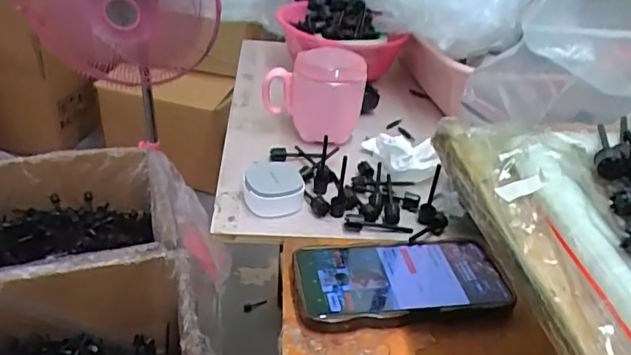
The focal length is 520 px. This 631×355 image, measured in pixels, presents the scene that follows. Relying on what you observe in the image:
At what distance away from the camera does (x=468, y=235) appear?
465 mm

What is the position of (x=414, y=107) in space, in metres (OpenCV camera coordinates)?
(0.130, -0.092, 0.688)

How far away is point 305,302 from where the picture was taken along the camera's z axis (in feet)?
1.268

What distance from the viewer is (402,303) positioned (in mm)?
388

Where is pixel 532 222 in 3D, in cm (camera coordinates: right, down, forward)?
(11.4, 2.4, 27.4)

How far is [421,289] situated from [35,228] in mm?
840

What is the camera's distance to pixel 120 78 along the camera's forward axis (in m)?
1.020

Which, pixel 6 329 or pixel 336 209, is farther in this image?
pixel 6 329

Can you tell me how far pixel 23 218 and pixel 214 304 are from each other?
0.454m

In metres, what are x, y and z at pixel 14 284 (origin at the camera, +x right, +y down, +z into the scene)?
(-0.428, 0.153, 0.743)

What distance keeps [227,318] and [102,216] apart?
396 mm

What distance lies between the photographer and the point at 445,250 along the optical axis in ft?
1.430

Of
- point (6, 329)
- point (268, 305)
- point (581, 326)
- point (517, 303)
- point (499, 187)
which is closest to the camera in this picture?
point (581, 326)

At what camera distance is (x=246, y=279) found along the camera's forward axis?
4.512 ft

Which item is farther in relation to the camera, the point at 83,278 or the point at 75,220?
the point at 75,220

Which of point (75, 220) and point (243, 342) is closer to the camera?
point (75, 220)

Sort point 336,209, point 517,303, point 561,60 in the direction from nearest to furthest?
1. point 561,60
2. point 517,303
3. point 336,209

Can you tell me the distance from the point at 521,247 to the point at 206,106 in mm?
1307

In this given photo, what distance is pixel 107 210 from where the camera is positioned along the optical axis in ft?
3.481

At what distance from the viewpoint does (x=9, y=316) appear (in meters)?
0.755

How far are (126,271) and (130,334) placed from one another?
12.6 centimetres

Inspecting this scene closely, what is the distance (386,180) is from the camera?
0.529 metres

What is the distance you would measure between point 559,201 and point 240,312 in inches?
42.50
